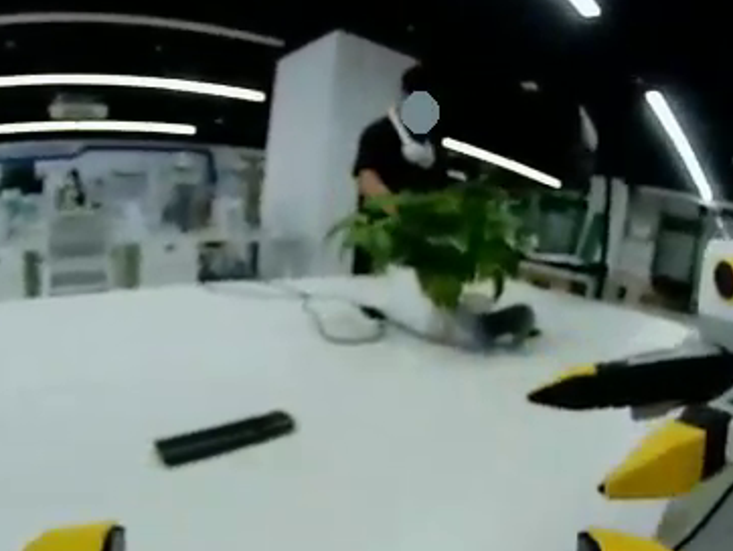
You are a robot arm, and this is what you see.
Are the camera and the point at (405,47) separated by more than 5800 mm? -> No.
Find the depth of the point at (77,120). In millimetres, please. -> Approximately 3505 mm.
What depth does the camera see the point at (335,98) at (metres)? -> That's 3.143 m.
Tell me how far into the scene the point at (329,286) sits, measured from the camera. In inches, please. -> 50.8 in or so.
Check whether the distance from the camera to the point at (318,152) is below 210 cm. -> No.
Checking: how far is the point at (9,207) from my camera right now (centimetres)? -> I'd estimate 282.3 cm.
